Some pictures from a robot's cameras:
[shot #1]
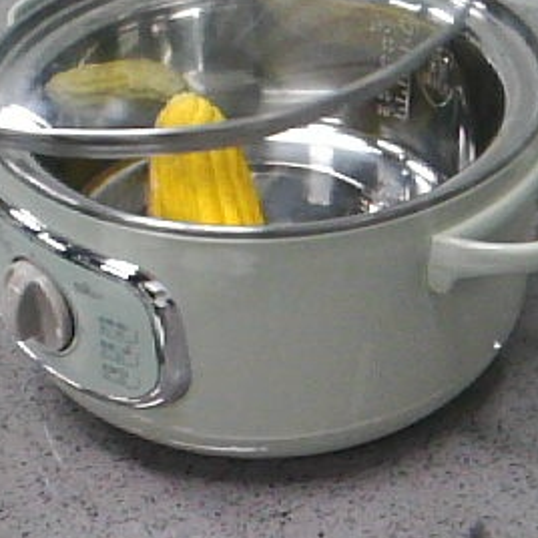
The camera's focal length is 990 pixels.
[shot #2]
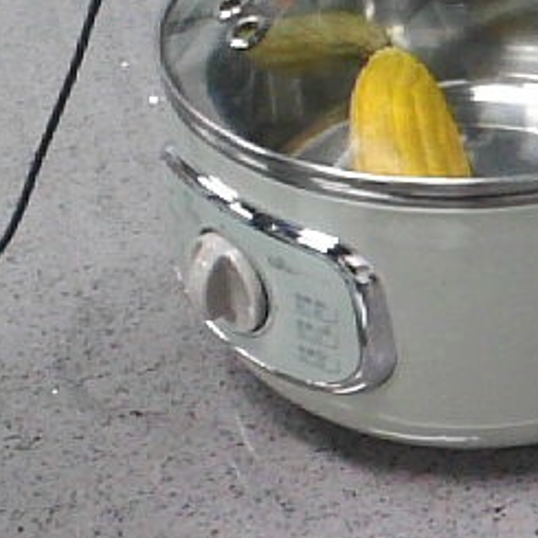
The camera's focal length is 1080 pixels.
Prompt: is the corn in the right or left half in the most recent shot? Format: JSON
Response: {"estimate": "right"}

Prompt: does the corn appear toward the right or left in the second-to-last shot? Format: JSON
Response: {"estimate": "left"}

